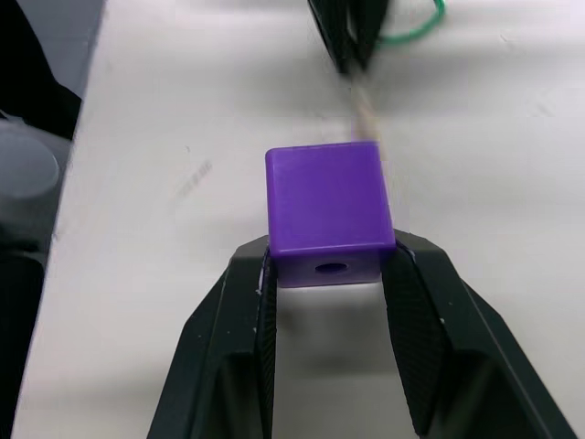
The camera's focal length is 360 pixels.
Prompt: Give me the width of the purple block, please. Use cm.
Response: ~2.7 centimetres

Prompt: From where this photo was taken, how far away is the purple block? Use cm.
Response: ~8.1 centimetres

